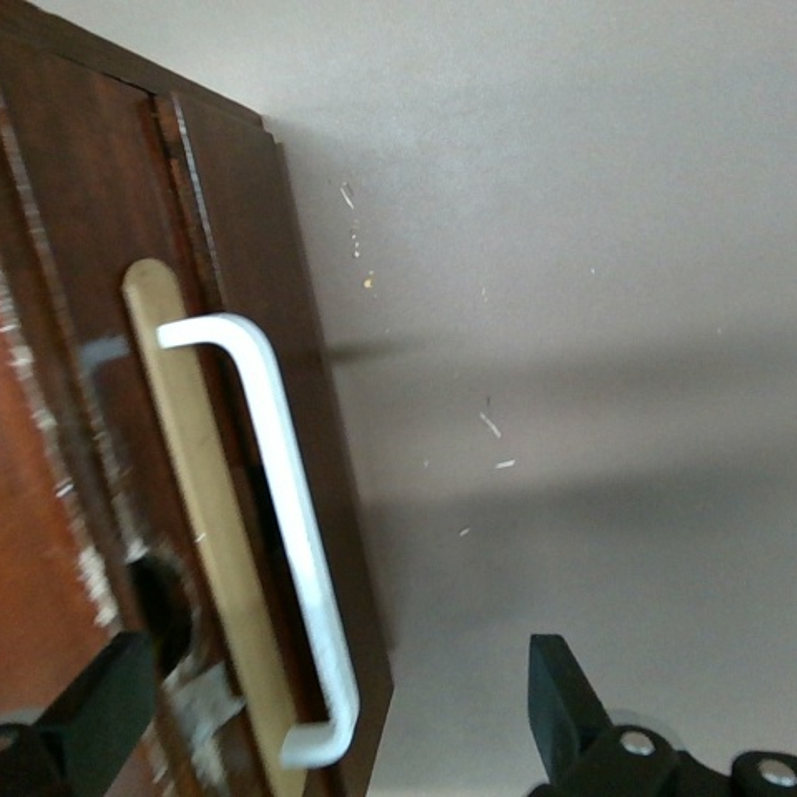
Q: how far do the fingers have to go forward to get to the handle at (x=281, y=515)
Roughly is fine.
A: About 2 in
